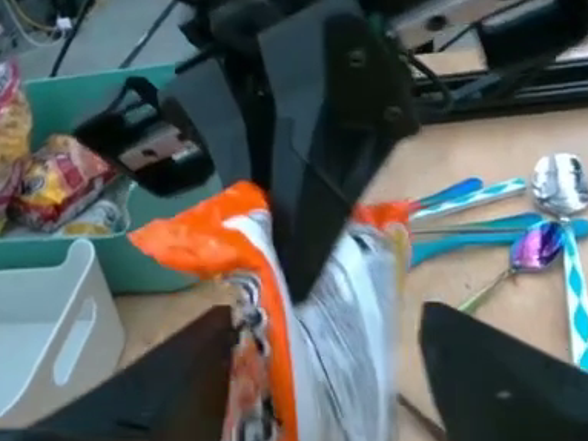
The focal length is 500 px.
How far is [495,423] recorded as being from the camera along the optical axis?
7.7 centimetres

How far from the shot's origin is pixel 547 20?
15.6 cm

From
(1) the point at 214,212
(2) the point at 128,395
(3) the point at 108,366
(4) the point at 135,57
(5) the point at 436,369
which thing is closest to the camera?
(2) the point at 128,395

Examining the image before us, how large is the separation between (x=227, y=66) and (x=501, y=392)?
0.12m

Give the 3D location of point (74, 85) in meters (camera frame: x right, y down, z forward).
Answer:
(-0.204, -0.125, 0.455)

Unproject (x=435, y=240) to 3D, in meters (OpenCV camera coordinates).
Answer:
(0.108, 0.016, 0.384)

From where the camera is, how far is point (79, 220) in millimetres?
400

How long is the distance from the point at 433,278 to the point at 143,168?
0.23 meters

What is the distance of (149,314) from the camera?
37.5 centimetres

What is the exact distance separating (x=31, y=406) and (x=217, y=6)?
0.21 meters

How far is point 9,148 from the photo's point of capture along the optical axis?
38.6cm

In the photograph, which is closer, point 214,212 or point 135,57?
point 214,212

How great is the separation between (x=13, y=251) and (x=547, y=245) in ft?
1.24

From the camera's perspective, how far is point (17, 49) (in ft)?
12.11

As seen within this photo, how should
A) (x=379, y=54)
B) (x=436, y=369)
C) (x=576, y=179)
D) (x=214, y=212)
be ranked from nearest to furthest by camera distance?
(x=436, y=369)
(x=214, y=212)
(x=379, y=54)
(x=576, y=179)

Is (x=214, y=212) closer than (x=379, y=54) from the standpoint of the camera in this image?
Yes

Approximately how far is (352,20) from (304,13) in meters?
0.01

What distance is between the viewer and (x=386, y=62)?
14.5 centimetres

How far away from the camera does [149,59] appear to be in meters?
3.16

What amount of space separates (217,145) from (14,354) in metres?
0.30

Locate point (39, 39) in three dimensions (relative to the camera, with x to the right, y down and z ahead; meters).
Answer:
(-1.982, -1.405, 3.800)

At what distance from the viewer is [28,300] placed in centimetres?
36.4

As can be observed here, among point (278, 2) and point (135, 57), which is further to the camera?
point (135, 57)
